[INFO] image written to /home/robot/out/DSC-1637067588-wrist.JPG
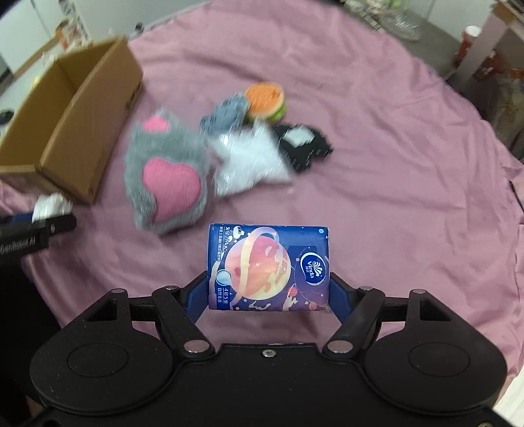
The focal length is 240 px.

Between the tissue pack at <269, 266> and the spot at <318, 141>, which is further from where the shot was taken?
spot at <318, 141>
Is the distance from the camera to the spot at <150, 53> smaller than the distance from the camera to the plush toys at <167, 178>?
No
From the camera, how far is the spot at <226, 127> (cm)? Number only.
25.0
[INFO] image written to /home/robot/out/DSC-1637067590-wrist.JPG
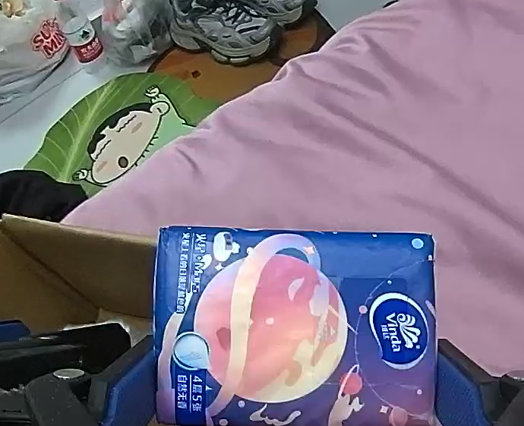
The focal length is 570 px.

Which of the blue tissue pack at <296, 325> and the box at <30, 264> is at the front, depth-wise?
blue tissue pack
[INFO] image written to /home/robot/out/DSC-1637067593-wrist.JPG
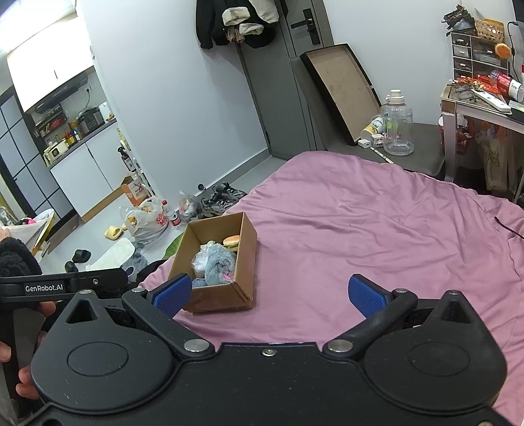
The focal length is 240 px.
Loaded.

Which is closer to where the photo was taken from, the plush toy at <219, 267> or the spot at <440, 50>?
plush toy at <219, 267>
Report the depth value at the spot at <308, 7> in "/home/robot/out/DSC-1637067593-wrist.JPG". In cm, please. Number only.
89.6
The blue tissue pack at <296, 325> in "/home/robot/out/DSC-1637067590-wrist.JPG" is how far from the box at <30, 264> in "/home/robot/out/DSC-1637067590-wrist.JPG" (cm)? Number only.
18.8
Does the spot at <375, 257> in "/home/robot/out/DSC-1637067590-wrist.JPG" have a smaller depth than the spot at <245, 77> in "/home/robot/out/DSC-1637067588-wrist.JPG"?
Yes
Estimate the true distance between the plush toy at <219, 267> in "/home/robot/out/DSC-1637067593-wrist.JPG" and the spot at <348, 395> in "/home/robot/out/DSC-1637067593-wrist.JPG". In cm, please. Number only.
45.5
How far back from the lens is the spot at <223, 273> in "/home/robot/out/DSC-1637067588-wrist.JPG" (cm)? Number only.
12.2
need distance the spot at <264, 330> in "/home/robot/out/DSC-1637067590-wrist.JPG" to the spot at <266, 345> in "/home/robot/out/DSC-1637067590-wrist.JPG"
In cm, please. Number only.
0.3
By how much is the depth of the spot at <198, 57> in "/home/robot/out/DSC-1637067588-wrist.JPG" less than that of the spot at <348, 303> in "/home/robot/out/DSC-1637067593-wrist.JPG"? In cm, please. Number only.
8.1
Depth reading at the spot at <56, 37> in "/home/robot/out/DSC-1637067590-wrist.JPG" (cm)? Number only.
123.3
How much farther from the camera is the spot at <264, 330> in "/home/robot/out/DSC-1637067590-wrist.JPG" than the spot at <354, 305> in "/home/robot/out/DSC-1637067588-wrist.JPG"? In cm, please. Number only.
3.0
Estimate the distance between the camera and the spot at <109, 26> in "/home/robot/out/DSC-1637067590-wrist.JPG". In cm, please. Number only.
113.7
